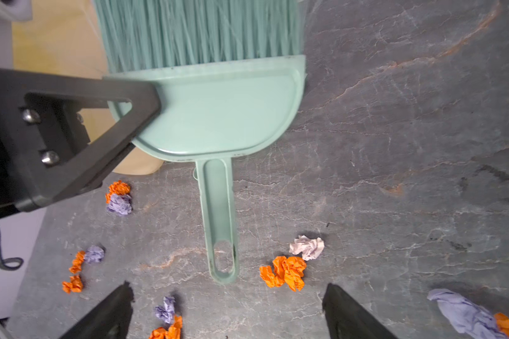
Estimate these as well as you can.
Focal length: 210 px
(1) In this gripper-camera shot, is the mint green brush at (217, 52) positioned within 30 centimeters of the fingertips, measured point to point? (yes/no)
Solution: Yes.
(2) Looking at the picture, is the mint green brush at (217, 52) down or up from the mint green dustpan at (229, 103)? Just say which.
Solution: Up.
